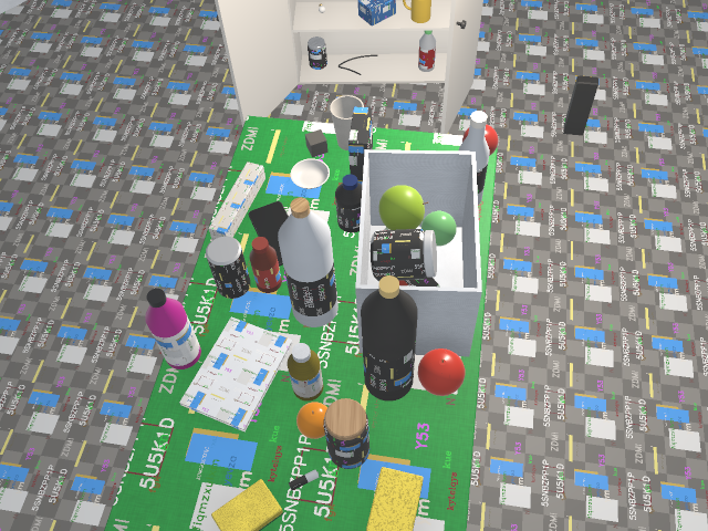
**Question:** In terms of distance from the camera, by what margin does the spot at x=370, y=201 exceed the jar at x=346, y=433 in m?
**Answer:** 0.33

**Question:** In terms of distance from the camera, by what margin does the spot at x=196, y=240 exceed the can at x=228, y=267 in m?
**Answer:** 1.18

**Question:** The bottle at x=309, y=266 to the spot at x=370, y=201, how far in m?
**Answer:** 0.29

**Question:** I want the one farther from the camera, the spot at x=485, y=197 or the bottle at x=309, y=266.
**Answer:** spot at x=485, y=197

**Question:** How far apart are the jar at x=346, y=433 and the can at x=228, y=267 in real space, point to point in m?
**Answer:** 0.40

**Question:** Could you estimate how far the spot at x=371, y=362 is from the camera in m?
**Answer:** 1.22

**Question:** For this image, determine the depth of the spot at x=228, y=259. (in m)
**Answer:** 1.35

